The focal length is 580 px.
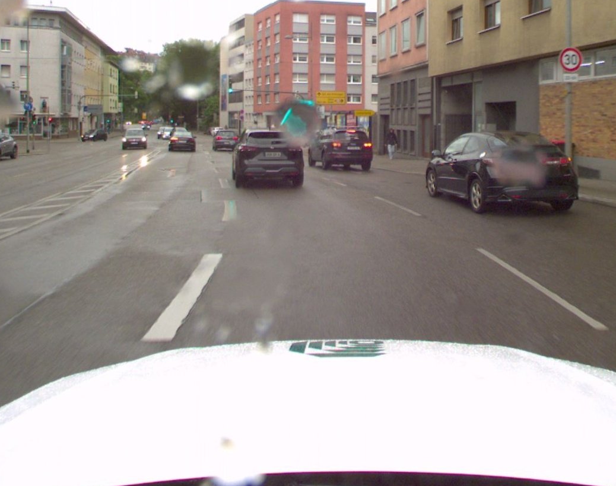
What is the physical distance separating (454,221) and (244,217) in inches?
141

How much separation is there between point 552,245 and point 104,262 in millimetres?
5504

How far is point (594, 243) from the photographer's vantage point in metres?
7.34

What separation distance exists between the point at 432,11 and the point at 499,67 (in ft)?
21.6

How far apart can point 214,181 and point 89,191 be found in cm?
374

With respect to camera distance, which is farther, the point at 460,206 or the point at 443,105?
the point at 443,105

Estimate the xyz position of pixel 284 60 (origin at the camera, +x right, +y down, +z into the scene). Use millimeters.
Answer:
(-3140, -24633, 76085)

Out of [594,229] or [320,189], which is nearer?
[594,229]

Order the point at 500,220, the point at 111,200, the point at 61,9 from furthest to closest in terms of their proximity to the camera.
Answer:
the point at 61,9
the point at 111,200
the point at 500,220

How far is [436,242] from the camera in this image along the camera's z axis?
7790 mm

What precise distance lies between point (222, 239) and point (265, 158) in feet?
21.8

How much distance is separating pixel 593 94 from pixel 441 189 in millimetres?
6629

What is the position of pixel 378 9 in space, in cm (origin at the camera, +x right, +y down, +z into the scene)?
(464, -1495, 3519)

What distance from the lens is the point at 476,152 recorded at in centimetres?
1020

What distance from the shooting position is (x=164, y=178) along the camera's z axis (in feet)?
59.9

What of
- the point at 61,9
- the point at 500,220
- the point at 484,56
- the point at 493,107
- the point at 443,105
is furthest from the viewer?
the point at 61,9

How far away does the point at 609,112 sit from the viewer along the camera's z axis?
48.2 ft

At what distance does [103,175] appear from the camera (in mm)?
20094

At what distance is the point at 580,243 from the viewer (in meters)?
7.37

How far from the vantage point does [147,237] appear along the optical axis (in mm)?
8470

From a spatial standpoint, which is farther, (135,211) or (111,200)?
(111,200)

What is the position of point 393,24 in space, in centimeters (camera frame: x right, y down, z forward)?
(511, -1279, 3240)

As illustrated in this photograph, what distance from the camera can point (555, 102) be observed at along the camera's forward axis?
56.0 ft
